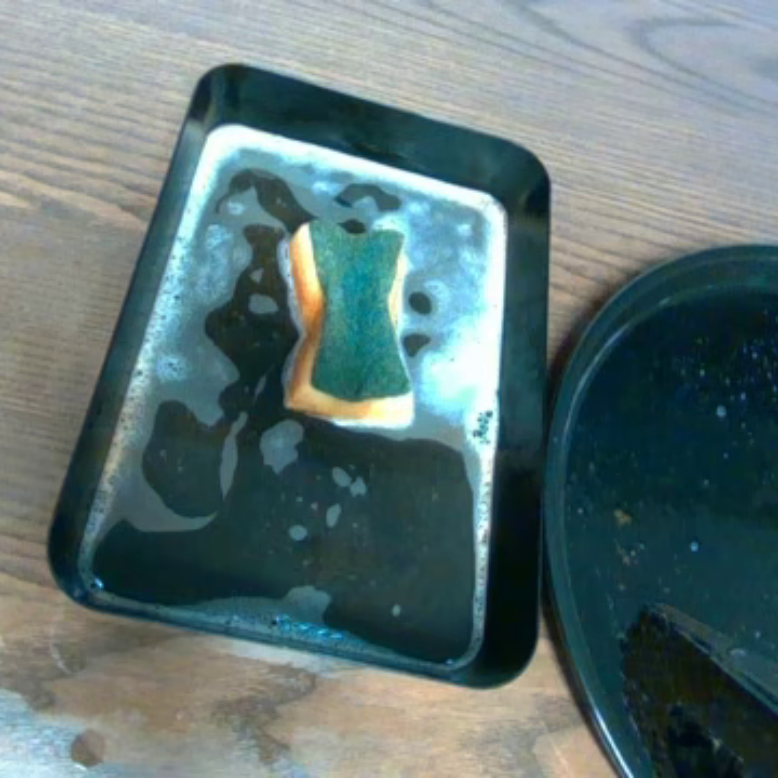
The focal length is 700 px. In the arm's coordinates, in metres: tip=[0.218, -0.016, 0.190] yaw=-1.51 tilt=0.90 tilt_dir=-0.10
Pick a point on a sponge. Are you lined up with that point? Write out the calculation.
Sponge: pixel (349, 379)
Where the gripper would land, going straight down: (191, 683)
Error right in the picture ≈ 0.056 m
Error up in the picture ≈ 0.122 m
Picture right, in the arm's axes = (cos(yaw), sin(yaw)) = (cos(-1.51), sin(-1.51)) = (0.061, -0.998)
Picture up, in the arm's axes = (-sin(yaw), cos(yaw)) = (0.998, 0.061)
Move = error right × picture right + error up × picture up = 0.056 × (0.061, -0.998) + 0.122 × (0.998, 0.061) = (0.125, -0.048) m
Target = tip + move = (0.218, -0.016) + (0.125, -0.048) = (0.343, -0.064) m
Distance to move = √(0.125² + (-0.048)²) = 0.134 m
Lined up (within 0.02 m)? 0.134 ≥ 0.02, so no
